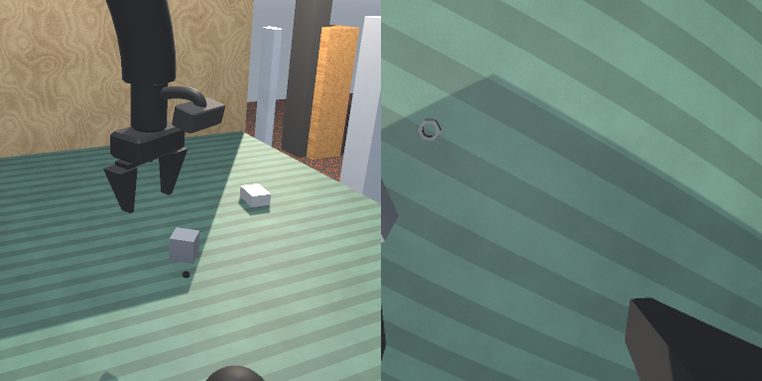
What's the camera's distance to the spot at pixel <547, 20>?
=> 21.2 cm
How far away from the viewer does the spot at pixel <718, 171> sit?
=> 25.0 cm
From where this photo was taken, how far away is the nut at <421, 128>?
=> 21.0 cm
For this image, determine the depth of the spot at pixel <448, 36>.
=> 20.6 cm
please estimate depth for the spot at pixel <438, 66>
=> 20.9 cm
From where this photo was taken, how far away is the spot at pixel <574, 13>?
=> 21.4 cm
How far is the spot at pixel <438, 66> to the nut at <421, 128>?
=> 3.1 cm
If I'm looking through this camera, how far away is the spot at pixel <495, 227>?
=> 23.5 cm
